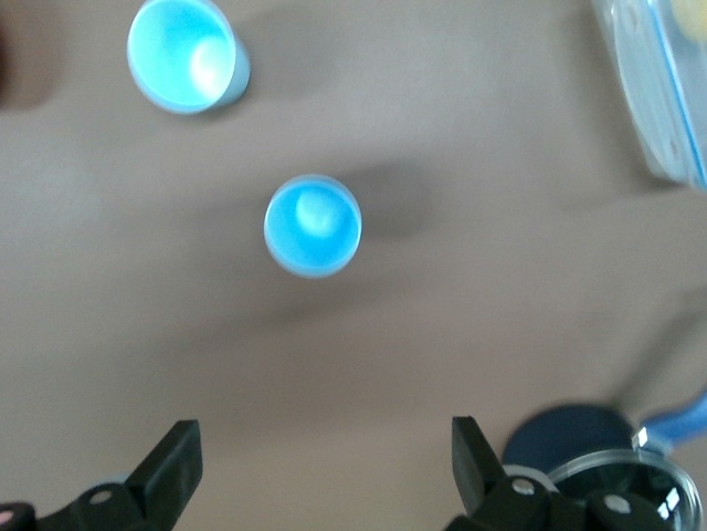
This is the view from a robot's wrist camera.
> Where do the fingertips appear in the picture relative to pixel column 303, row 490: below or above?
above
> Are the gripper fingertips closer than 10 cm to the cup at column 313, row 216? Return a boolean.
false
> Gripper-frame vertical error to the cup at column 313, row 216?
up: 7.9 cm
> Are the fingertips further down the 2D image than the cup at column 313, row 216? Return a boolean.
true
